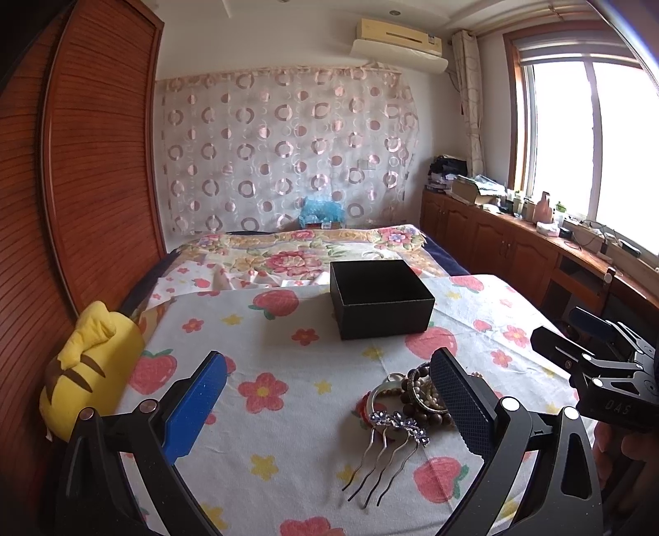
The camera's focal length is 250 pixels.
the hair comb located at (x=385, y=447) camera depth (m): 0.19
the surface at (x=480, y=370) range from camera (m): 0.27
the surface at (x=187, y=262) distance from the hair comb located at (x=385, y=447) (m): 1.15
camera-to-surface at (x=426, y=461) distance (m): 0.18
